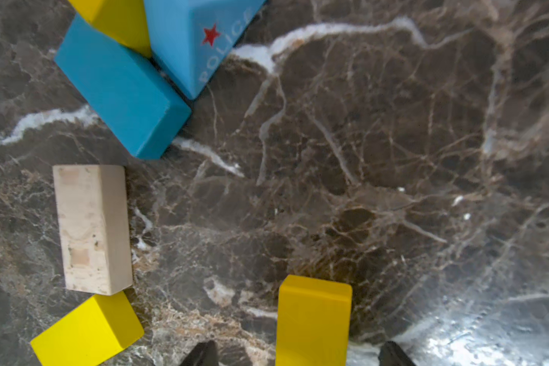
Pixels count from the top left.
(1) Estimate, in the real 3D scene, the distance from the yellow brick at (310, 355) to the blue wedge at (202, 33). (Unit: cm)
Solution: 11.7 centimetres
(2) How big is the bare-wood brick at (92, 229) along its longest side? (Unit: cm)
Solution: 5.9 centimetres
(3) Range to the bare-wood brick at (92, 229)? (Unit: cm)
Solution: 12.2 centimetres
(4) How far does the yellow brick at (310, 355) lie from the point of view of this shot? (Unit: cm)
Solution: 9.3 centimetres
